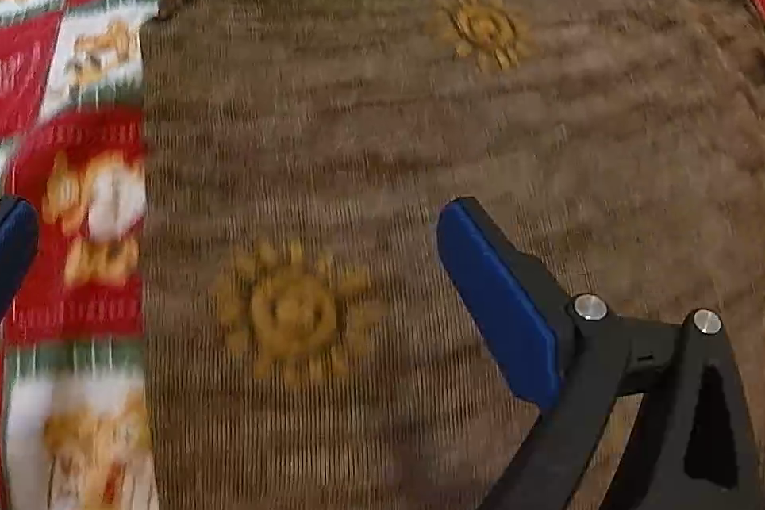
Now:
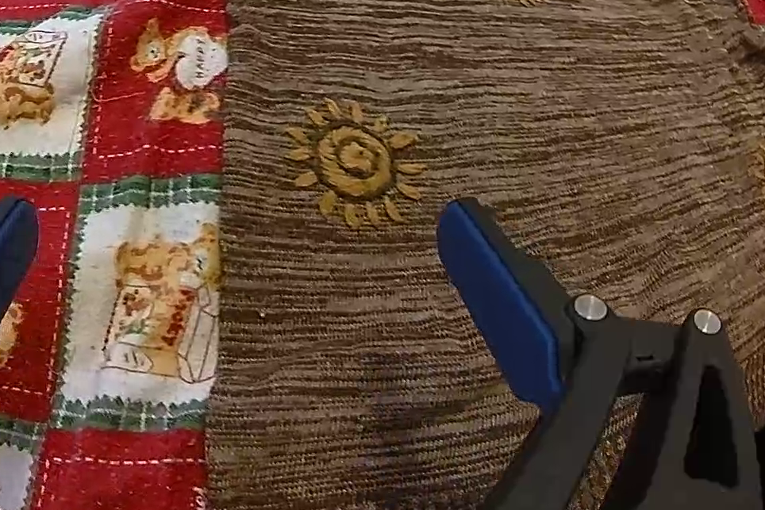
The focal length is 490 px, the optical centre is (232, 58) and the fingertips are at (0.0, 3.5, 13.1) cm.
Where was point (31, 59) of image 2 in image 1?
out of view
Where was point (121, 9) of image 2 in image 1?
[27, 144]
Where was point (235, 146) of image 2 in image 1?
[154, 315]
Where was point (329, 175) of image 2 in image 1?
[264, 333]
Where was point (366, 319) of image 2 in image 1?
[311, 480]
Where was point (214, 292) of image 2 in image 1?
[146, 462]
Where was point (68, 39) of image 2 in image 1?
out of view
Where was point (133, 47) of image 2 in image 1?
[41, 193]
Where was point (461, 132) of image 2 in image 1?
[425, 257]
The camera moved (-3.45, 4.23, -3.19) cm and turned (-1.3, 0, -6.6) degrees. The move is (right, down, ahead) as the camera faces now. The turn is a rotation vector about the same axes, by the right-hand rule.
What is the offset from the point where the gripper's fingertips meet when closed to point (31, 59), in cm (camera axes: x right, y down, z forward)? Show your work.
In image 1: out of view, so can't triangulate
Estimated depth ≈ 18.5 cm
Right of the camera ≈ -8.1 cm
Down from the camera ≈ 0.1 cm
Offset = (right, down, depth) - fingertips = (-8.1, 0.1, 18.5) - (0.0, 3.5, 13.1) = (-8.1, -3.4, 5.4) cm
Between the fingers? no
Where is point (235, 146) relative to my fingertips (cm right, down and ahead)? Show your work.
In image 1: (154, 315)
Lens distortion: too large to triangulate
Estimated depth ≈ 17.6 cm
Right of the camera = (x - centre x) × depth / focal length = (235 - 232) × 17.6 / 490 = 0.1 cm
Down from the camera = (y - centre y) × depth / focal length = (146 - 58) × 17.6 / 490 = 3.2 cm
Offset = (right, down, depth) - fingertips = (0.1, 3.2, 17.6) - (0.0, 3.5, 13.1) = (0.1, -0.3, 4.5) cm
Between the fingers? no
